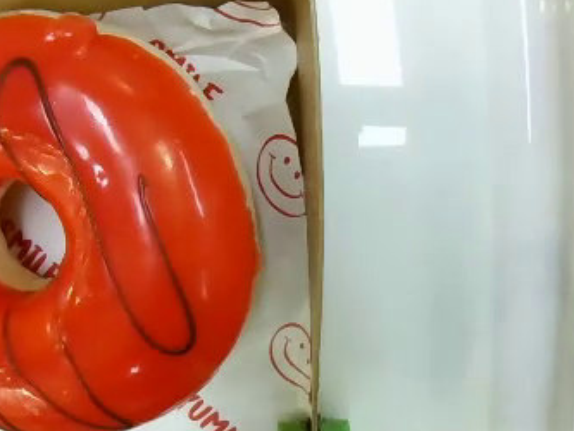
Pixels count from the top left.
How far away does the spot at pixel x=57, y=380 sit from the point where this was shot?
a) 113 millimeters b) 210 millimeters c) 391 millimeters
a)
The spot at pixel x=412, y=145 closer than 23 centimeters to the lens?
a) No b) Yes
b)
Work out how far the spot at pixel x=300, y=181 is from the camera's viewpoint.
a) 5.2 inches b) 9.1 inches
a)
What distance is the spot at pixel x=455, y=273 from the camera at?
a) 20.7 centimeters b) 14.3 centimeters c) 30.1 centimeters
b)
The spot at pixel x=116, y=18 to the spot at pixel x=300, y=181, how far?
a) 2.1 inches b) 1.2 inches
a)
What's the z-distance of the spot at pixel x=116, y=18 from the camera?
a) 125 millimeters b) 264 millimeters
a)
